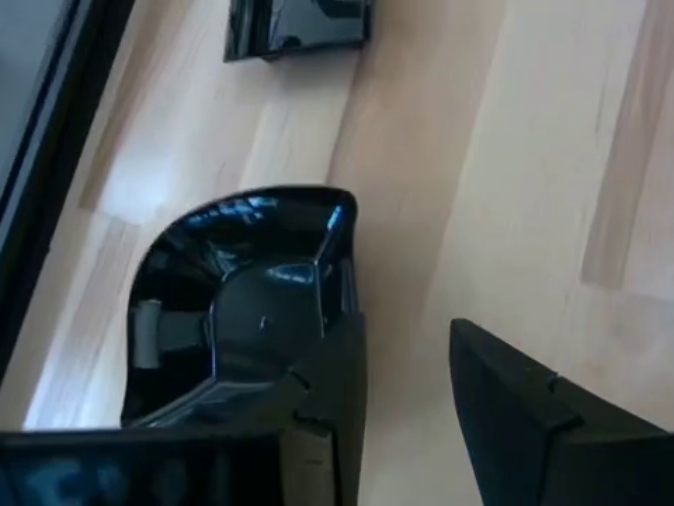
Prompt: which one is more distant the rounded black mini plate at column 247, row 281 or the point at column 101, row 51
Format: JSON
Response: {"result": "point at column 101, row 51"}

Prompt: From the camera's point of view, is the point at column 414, row 347 more than 3.3 in away? Format: JSON
Response: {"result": true}

Prompt: quick q: the point at column 86, row 141 farther from cam than the point at column 447, row 339? Format: JSON
Response: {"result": true}

Prompt: Depth estimate for the point at column 240, row 370, please. Measure in inches. Format: JSON
Response: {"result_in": 6.4}

Prompt: Estimate how far from the lens the point at column 113, row 151 is. Measure in inches. Format: JSON
Response: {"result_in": 8.6}

Prompt: Depth reading at the point at column 122, row 226, in inches? Format: JSON
Response: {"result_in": 8.2}

